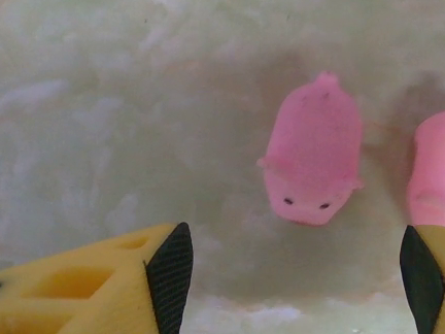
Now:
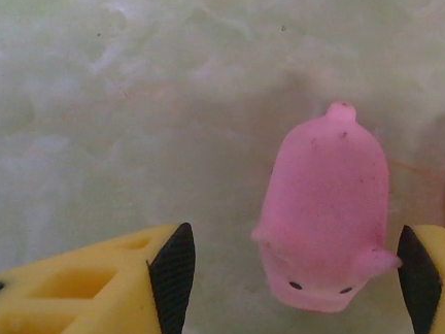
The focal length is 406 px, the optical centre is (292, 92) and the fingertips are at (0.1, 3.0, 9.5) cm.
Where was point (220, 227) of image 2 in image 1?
[236, 167]
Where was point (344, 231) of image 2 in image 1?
[323, 162]
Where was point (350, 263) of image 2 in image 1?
[328, 186]
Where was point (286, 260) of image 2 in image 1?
[283, 184]
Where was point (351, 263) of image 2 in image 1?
[329, 186]
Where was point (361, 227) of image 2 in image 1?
[337, 161]
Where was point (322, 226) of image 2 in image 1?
[307, 158]
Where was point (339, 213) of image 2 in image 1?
[321, 152]
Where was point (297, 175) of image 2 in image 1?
[290, 122]
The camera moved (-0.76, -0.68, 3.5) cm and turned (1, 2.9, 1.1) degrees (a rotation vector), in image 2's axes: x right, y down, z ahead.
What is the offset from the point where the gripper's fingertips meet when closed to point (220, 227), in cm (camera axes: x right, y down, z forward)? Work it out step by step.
Match in image 1: (236, 167)
Lens distortion: small
Corrected for the turn = (236, 167) rotated by (-1, -2.9, -1.1) degrees = (216, 176)
Disparity in y = 176 - 227 = -51 px
Pixels from centre = 176 - 92 = 84 px
Depth = (focal length * move down - pixels from centre * move ahead) / disparity = (406 * (-0.68) - 84 * 3.5) / (-51) = (-276.08 - 294) / (-51) = -570.08 / (-51) = 11.2 cm
Right of the camera = (x - centre x) * depth / focal length = (220 - 292) * 11.2 / 406 = -2.0 cm
Down from the camera = (y - centre y) * depth / focal length = (227 - 92) * 11.2 / 406 = 3.7 cm
Offset = (right, down, depth) - fingertips = (-2.0, 3.7, 11.2) - (0.1, 3.0, 9.5) = (-2.1, 0.7, 1.7) cm
Between the fingers? maybe
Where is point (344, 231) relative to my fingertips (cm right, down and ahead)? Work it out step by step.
Match in image 1: (323, 162)
Lens distortion: small
Corrected for the turn = (323, 162) rotated by (-1, -2.9, -1.1) degrees = (304, 169)
Disparity in y = 169 - 231 = -62 px
Pixels from centre = 169 - 92 = 77 px
Depth = (focal length * move down - pixels from centre * move ahead) / disparity = (406 * (-0.68) - 77 * 3.5) / (-62) = (-276.08 - 269.5) / (-62) = -545.58 / (-62) = 8.8 cm
Right of the camera = (x - centre x) * depth / focal length = (344 - 292) * 8.8 / 406 = 1.1 cm
Down from the camera = (y - centre y) * depth / focal length = (231 - 92) * 8.8 / 406 = 3.0 cm
Offset = (right, down, depth) - fingertips = (1.1, 3.0, 8.8) - (0.1, 3.0, 9.5) = (1.0, 0.0, -0.7) cm
Between the fingers? yes
